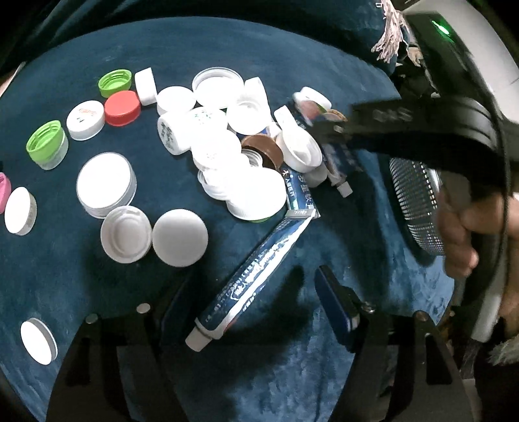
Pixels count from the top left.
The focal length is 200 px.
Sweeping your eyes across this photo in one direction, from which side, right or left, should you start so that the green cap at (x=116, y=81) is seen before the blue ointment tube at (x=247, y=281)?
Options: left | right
left
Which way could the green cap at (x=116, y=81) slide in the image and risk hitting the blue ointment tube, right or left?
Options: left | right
right
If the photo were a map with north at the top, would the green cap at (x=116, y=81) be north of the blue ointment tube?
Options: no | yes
yes
